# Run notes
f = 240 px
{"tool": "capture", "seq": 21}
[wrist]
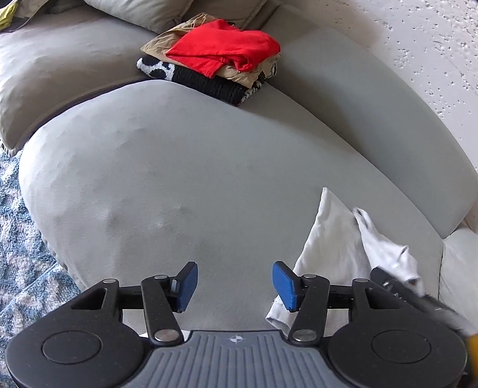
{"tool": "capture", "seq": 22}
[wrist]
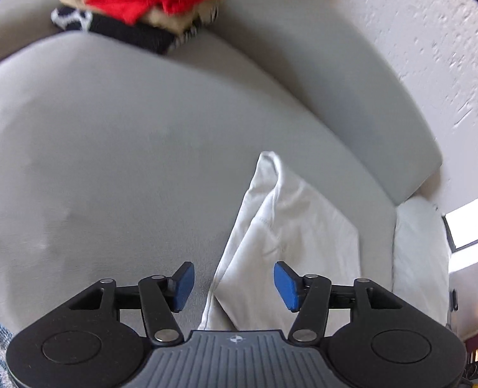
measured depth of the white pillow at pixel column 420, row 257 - 49.6 centimeters.
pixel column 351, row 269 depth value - 31.7 centimeters.
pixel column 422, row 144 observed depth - 54.4 centimeters.
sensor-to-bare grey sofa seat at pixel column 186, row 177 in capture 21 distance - 28.1 centimeters.
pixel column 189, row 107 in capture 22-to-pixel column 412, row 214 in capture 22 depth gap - 31.8 centimeters.
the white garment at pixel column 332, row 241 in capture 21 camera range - 30.5 centimeters.
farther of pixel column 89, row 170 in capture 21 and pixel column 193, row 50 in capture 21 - Pixel column 193, row 50 in capture 21.
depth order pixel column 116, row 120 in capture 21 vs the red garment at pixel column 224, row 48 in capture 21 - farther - The red garment at pixel column 224, row 48 in capture 21.
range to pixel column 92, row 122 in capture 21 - 28.5 centimeters.
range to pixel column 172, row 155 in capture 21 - 29.7 centimeters.
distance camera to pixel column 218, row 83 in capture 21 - 43.8 centimeters.
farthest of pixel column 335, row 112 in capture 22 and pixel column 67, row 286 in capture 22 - Pixel column 335, row 112 in capture 22.
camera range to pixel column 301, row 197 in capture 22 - 30.7 centimeters.
